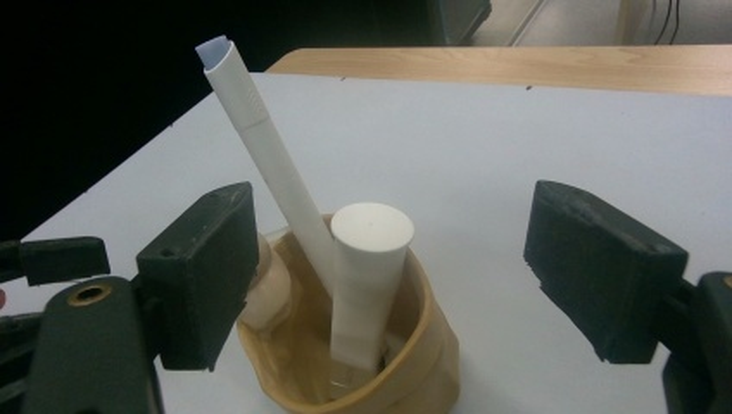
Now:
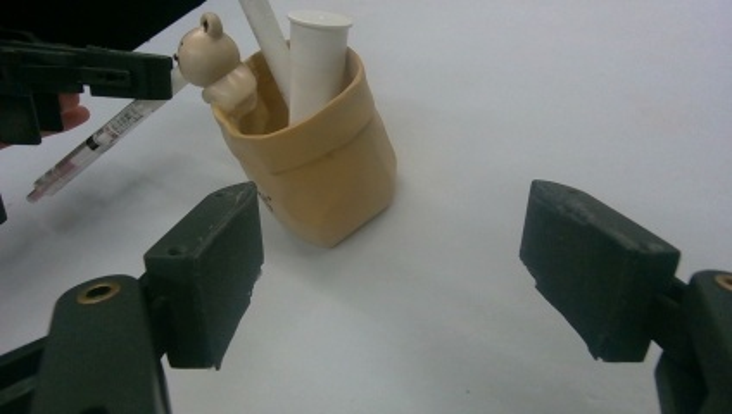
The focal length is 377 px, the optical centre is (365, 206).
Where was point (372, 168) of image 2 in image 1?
[437, 391]
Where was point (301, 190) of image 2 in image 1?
out of view
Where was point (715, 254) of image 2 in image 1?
out of view
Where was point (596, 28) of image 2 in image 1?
[679, 144]
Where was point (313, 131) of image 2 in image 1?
[371, 398]
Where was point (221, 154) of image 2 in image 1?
hidden
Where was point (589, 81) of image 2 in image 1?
[687, 226]
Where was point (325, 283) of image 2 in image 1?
out of view
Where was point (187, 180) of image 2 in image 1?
hidden
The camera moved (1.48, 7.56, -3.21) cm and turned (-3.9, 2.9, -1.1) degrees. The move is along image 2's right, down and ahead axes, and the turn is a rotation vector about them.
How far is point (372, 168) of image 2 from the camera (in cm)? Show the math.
Same point in image 1: (437, 391)
Lens distortion: small
Corrected for the turn = (437, 391) rotated by (3.9, -2.9, 1.1) degrees = (412, 360)
Disparity in y = 360 - 168 = 192 px
Pixels from centre = 360 - 206 = 154 px
Depth = (focal length * move down - pixels from centre * move ahead) / disparity = (377 * 7.56 - 154 * (-3.21)) / 192 = (2850.12 - (-494.34)) / 192 = 3344.46 / 192 = 17.4 cm
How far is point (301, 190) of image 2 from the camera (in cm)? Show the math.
Same point in image 1: out of view, so can't triangulate
Depth ≈ 16.1 cm
